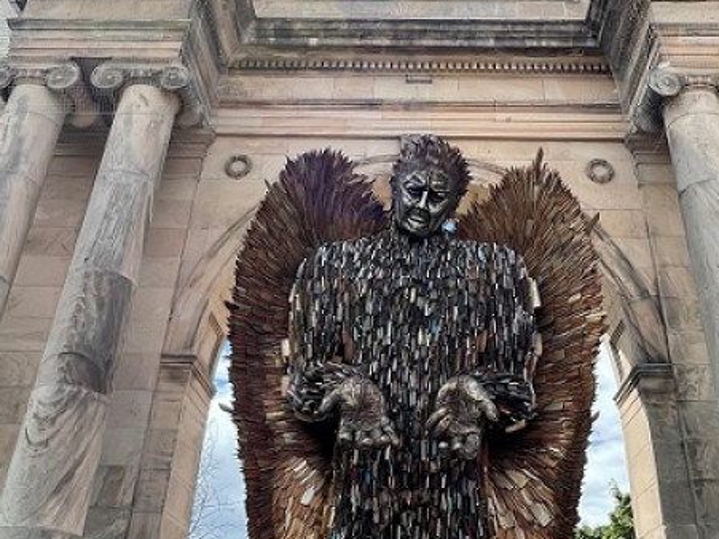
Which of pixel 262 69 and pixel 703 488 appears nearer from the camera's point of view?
pixel 703 488

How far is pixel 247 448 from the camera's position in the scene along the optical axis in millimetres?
3771

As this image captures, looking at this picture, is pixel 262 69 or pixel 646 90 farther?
pixel 262 69

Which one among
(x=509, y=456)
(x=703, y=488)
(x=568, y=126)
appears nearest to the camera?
(x=509, y=456)

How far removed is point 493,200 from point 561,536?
184 centimetres

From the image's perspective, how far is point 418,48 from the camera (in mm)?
8975

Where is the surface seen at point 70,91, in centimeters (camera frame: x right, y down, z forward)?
(-285, -177, 773)

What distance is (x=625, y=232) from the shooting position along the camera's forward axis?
8096mm

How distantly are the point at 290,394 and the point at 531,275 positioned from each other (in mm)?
1442

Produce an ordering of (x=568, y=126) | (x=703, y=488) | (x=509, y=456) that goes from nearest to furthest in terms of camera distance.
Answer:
(x=509, y=456), (x=703, y=488), (x=568, y=126)

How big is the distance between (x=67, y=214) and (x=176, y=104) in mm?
1796

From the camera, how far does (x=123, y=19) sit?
789cm

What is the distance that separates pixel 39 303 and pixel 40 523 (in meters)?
2.84

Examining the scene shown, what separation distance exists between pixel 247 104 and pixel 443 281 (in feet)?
18.9

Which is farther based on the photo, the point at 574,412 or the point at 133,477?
the point at 133,477

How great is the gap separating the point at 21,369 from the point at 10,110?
8.09ft

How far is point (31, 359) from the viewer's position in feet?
25.4

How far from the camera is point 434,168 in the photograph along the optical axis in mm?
4176

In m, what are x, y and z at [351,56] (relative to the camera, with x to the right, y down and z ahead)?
(-0.09, -2.54, 9.06)

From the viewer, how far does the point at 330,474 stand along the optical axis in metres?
3.65

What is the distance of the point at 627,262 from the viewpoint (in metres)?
7.89

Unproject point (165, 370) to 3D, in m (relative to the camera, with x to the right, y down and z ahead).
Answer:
(-1.86, 0.95, 7.74)

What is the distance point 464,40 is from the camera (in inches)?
350
